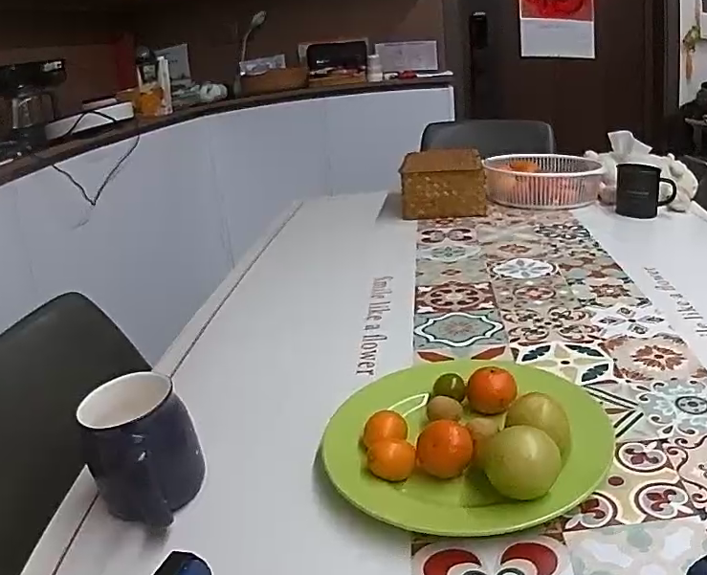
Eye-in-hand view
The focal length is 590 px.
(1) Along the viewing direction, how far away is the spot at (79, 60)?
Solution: About 1.89 m from the camera.
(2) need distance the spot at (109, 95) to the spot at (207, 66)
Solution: 0.43 m or so.
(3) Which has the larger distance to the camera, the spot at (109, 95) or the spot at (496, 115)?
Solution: The spot at (496, 115) lies farther out.
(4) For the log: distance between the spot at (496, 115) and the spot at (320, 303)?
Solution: Best guess: 1.99 m.
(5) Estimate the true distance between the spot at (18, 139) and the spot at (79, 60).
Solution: Roughly 0.61 m.
